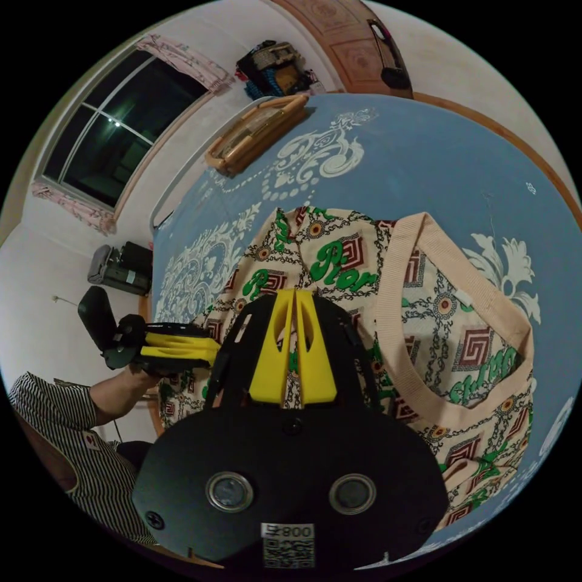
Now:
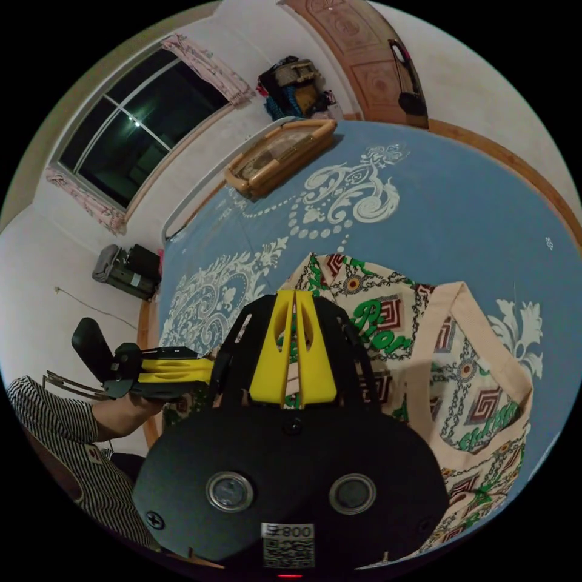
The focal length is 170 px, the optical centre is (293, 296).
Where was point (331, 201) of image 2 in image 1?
[300, 164]
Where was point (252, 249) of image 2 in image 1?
[230, 219]
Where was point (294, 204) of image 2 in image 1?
[267, 172]
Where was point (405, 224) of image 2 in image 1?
[368, 173]
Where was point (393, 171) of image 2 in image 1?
[359, 131]
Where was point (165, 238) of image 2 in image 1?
[153, 227]
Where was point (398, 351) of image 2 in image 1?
[364, 288]
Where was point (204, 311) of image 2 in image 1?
[189, 284]
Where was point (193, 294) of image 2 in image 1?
[180, 272]
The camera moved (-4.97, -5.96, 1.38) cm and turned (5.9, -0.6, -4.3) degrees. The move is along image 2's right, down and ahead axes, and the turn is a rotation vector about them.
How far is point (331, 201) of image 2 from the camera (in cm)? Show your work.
Same point in image 1: (300, 164)
Lens distortion: too large to triangulate
Depth by eye ≈ 38.5 cm
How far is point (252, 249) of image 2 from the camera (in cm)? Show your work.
Same point in image 1: (230, 219)
Lens distortion: too large to triangulate
Depth by eye ≈ 46.5 cm
